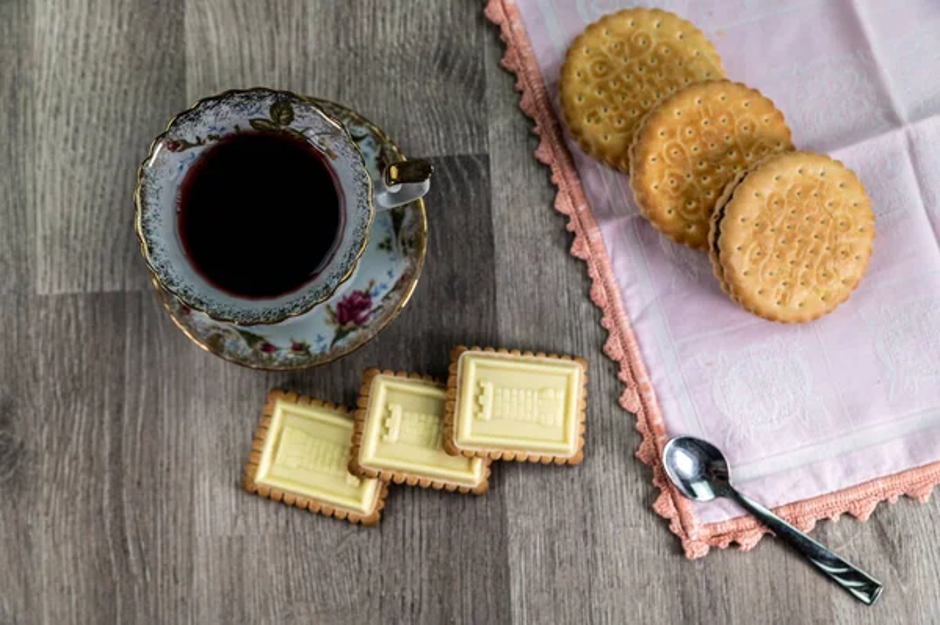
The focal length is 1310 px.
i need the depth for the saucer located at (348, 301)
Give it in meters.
Roughly 0.500 meters
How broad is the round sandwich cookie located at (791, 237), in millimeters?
Roughly 68 millimeters
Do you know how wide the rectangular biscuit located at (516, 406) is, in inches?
Roughly 2.1 inches
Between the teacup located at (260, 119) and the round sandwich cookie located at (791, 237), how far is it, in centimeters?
Roughly 20.9 centimeters
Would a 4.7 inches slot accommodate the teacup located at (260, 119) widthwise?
Yes
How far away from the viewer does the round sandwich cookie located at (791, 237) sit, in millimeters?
Roughly 512 millimeters
